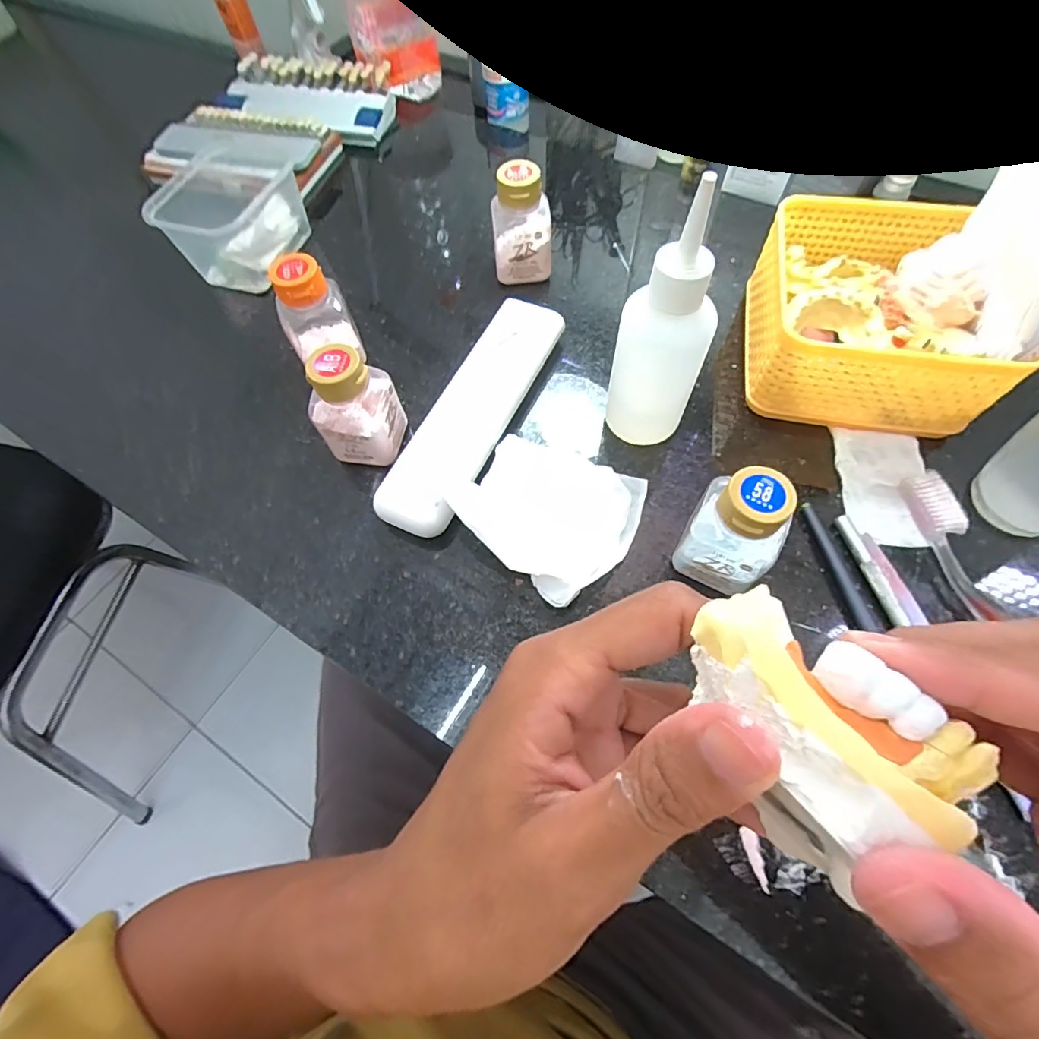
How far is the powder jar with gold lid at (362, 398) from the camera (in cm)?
29.4
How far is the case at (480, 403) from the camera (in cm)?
32.0
